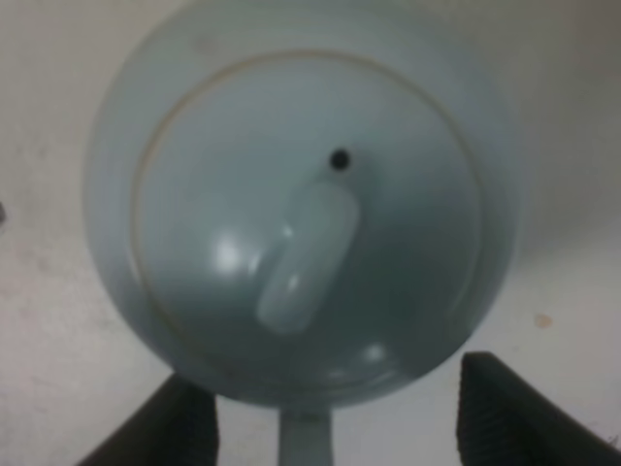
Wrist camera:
When you look at this picture and think about how far things are from the camera, which would you say is nearer, the spot at pixel (x=205, y=432) or the spot at pixel (x=394, y=422)?
Answer:
the spot at pixel (x=205, y=432)
Compare the depth of the spot at pixel (x=129, y=449) and the spot at pixel (x=3, y=413); which is closer to the camera?
Answer:
the spot at pixel (x=129, y=449)
So is the spot at pixel (x=94, y=247) further from the camera than 30 centimetres, would you say? Return a boolean.
Answer:
false
